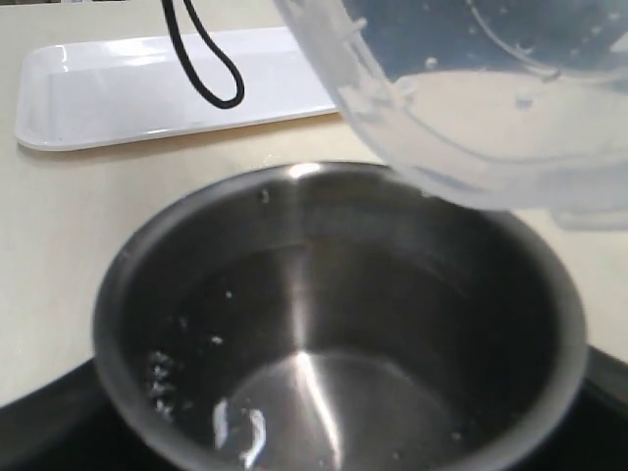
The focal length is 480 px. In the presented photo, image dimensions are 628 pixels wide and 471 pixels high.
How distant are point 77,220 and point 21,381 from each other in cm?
8.7

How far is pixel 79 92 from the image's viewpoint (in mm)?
346

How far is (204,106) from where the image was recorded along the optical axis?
1.108ft

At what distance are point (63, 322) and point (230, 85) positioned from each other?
0.245 meters

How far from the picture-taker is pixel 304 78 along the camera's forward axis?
39.3 cm

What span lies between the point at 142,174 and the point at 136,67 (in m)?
0.178

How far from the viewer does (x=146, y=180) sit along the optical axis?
0.251 metres

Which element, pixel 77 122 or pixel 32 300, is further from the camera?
pixel 77 122

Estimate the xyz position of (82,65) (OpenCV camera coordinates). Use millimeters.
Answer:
(-184, -121, 390)

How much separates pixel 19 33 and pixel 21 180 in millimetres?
298

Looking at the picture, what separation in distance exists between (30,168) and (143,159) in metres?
0.056

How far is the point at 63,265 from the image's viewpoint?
0.194m

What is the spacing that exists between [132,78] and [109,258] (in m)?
0.222

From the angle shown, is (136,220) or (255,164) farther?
(255,164)

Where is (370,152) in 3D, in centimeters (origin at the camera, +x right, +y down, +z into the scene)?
(3.4, -3.8, 28.8)

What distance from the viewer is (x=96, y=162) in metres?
0.263

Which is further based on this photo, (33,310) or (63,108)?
(63,108)

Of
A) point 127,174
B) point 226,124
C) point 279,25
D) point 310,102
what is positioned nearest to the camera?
point 127,174

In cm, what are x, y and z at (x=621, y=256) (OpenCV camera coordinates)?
(13.6, 1.8, 21.6)

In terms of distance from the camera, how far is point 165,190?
24.3cm

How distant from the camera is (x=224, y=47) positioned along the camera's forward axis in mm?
442

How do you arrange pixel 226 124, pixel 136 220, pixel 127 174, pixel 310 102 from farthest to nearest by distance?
1. pixel 310 102
2. pixel 226 124
3. pixel 127 174
4. pixel 136 220

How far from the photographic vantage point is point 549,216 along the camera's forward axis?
240 millimetres
